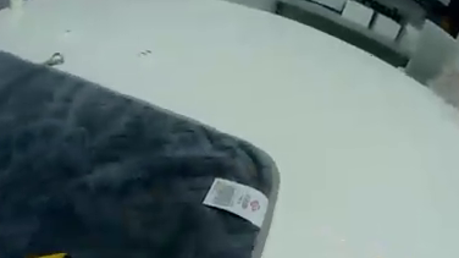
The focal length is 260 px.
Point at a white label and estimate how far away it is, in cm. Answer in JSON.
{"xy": [233, 197], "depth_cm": 20.9}
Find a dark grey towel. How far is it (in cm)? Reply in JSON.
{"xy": [10, 160], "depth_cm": 18.9}
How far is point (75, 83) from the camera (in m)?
0.290
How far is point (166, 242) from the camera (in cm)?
16.9
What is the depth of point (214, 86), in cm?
35.1
